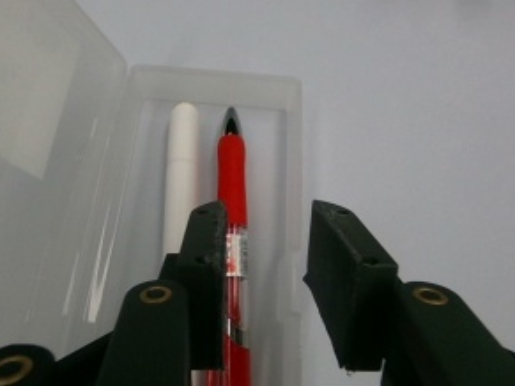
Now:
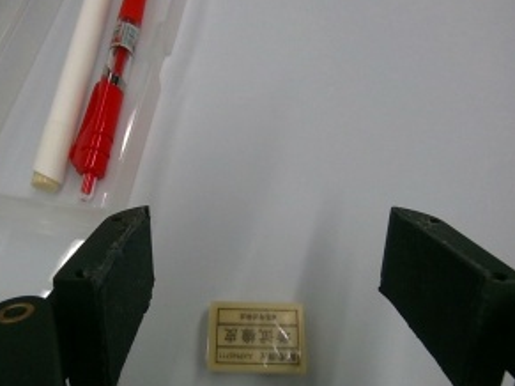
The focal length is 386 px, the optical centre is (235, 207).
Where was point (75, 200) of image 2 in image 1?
out of view
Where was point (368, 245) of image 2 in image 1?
out of view
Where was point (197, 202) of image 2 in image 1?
out of view
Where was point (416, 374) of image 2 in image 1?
out of view
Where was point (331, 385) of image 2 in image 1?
out of view
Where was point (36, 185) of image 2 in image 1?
out of view
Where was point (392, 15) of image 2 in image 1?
out of view
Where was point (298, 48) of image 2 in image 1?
[441, 239]
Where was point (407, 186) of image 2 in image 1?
out of view
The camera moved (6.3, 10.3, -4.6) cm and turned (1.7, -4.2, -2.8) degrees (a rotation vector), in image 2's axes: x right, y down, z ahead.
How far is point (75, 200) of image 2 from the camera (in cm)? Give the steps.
Same point in image 1: out of view, so can't triangulate
Estimated depth ≈ 16.3 cm
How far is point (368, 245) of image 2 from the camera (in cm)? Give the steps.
Same point in image 1: out of view, so can't triangulate
Estimated depth ≈ 15.3 cm
